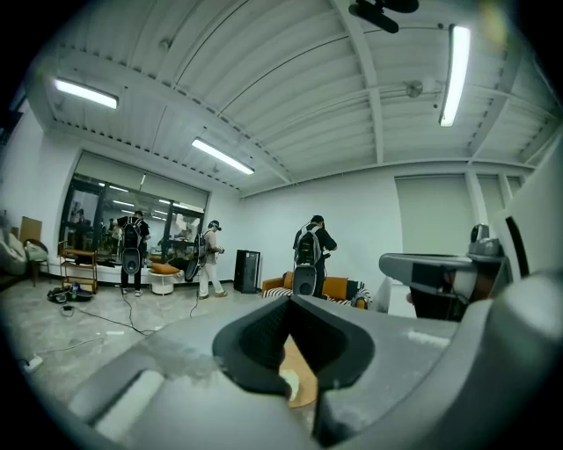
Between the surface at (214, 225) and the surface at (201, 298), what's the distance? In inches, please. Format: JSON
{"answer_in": 57.1}
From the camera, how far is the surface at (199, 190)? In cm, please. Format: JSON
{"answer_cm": 307.1}
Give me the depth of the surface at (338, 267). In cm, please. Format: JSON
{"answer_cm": 217.0}
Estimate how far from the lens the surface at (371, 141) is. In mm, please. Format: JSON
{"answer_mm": 1605}
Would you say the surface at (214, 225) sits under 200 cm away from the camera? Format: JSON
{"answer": false}
